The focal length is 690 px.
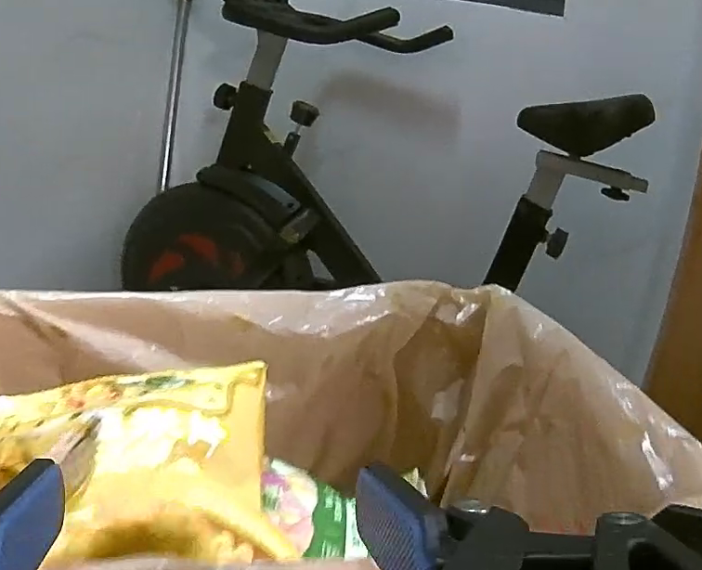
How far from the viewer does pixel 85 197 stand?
4.733 feet

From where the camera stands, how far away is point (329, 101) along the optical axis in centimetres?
153.7

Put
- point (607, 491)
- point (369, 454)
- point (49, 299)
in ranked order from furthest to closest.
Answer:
point (369, 454) > point (49, 299) > point (607, 491)

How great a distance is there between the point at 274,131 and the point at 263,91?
13.9 centimetres

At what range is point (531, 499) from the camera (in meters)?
0.34

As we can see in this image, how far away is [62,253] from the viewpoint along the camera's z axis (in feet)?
4.63

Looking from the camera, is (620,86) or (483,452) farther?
(620,86)

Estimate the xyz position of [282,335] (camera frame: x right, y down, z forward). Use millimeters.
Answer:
(-34, 25, 346)

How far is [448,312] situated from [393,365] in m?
0.04

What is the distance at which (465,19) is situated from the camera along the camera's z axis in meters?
1.38

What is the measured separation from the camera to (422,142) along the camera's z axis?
147.8 cm

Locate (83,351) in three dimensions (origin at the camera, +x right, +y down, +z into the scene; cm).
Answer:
(-12.9, 3.2, 31.7)

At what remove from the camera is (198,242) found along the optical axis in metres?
1.42

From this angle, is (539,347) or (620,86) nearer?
(539,347)

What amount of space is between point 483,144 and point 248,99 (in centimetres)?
49.4

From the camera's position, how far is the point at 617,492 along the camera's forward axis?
0.920 ft

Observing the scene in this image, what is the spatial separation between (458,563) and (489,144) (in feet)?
4.60

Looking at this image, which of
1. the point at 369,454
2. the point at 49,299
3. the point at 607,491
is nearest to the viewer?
the point at 607,491

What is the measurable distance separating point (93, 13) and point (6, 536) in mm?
1479

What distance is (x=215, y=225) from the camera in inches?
54.60

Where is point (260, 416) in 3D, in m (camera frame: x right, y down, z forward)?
(-0.035, 0.051, 0.266)

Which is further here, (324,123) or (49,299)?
(324,123)

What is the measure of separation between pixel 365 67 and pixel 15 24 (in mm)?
744
